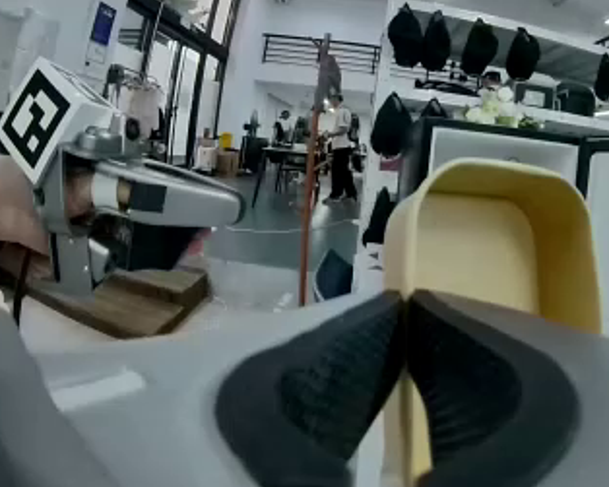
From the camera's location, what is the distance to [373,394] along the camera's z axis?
109 mm

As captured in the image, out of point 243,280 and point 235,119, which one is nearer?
point 243,280

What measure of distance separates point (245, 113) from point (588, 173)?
20.898ft

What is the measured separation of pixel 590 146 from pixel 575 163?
7.1 cm

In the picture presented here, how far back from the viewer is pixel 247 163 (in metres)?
5.872

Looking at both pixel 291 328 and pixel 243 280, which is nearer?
pixel 291 328

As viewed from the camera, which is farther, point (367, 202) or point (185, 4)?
point (185, 4)

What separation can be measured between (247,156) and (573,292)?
6075 mm

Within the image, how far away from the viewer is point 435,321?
9.8 cm

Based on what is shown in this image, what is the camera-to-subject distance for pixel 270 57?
5.618 meters

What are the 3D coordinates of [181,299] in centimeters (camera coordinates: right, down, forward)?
(-78.8, 37.7, 201.8)

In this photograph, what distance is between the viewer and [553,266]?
12.8 centimetres

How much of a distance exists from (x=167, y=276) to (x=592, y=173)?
7.744ft

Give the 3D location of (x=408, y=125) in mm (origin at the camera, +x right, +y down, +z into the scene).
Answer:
(396, -457, 1038)

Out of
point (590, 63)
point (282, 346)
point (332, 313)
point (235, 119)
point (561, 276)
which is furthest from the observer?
point (235, 119)

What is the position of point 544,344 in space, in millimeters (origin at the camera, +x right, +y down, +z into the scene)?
(57, 31, 61)

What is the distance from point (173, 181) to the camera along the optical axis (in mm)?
211

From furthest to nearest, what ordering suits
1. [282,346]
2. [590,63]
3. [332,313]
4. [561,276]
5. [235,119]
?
[235,119]
[590,63]
[561,276]
[332,313]
[282,346]

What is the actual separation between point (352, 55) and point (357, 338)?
21.599 ft

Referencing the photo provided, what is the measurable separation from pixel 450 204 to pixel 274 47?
680.3cm

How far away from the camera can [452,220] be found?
141 mm

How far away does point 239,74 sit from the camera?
18.457 feet

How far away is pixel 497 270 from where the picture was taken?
0.462 feet
